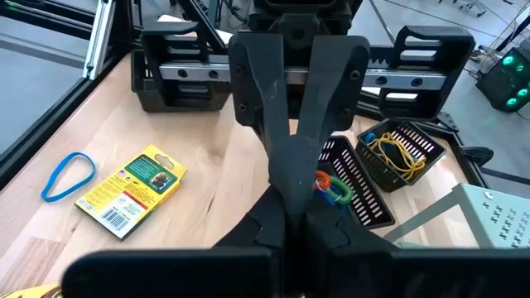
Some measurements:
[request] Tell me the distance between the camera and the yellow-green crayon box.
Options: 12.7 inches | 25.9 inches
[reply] 12.7 inches
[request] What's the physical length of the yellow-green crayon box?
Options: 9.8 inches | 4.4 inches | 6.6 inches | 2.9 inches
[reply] 4.4 inches
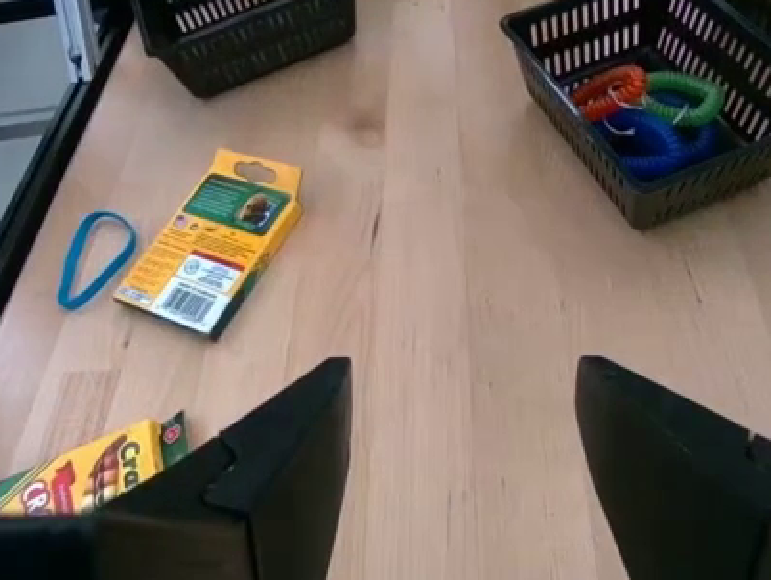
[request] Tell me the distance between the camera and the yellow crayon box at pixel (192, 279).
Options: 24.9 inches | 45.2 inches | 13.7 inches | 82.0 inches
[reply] 13.7 inches
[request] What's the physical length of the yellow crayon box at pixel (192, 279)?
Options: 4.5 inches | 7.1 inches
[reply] 4.5 inches
